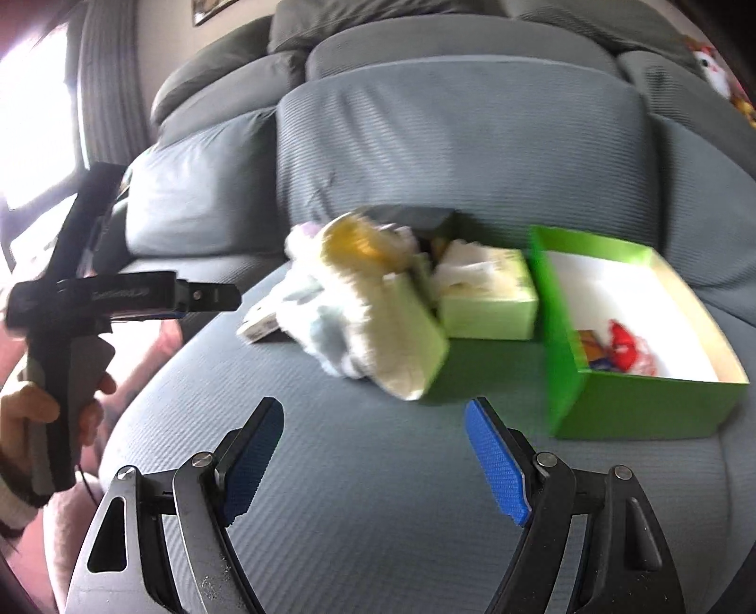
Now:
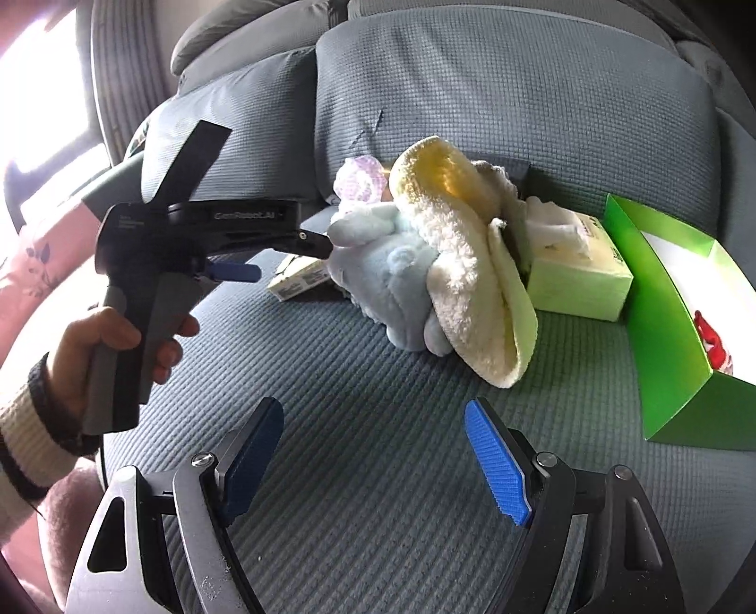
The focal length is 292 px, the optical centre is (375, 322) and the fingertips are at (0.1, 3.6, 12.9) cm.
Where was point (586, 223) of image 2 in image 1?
[498, 258]
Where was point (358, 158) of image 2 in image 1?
[308, 220]
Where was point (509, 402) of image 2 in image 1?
[424, 412]
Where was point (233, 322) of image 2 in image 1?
[210, 361]
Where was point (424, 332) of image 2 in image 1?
[342, 362]
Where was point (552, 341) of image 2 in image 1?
[466, 362]
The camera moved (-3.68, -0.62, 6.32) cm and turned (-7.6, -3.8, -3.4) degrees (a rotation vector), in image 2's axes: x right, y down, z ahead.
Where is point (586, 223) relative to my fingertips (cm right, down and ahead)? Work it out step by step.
Same point in image 1: (498, 258)
Lens distortion: too large to triangulate
Estimated depth ≈ 20.9 cm
Right of the camera ≈ 19.7 cm
Down from the camera ≈ -9.2 cm
From the fingertips = (right, down, depth) - fingertips = (19.7, -9.2, 20.9) - (0.1, 3.6, 12.9) = (19.6, -12.8, 8.0) cm
Between the fingers? no
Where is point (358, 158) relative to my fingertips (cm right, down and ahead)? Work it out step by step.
Same point in image 1: (308, 220)
Lens distortion: too large to triangulate
Estimated depth ≈ 23.6 cm
Right of the camera ≈ -1.5 cm
Down from the camera ≈ -14.9 cm
From the fingertips = (right, down, depth) - fingertips = (-1.5, -14.9, 23.6) - (0.1, 3.6, 12.9) = (-1.6, -18.5, 10.7) cm
Between the fingers? no
